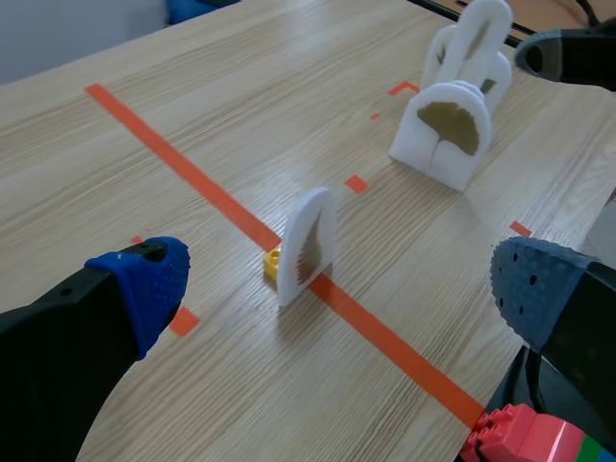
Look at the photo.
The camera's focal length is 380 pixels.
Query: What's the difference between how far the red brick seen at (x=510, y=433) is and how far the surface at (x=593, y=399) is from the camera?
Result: 147 mm
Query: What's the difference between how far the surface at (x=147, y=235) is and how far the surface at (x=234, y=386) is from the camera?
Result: 68 mm
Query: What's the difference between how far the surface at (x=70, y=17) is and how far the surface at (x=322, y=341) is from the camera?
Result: 922 mm
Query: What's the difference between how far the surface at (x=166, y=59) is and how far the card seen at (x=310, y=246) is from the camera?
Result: 220 mm
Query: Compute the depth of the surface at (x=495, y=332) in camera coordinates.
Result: 310 mm
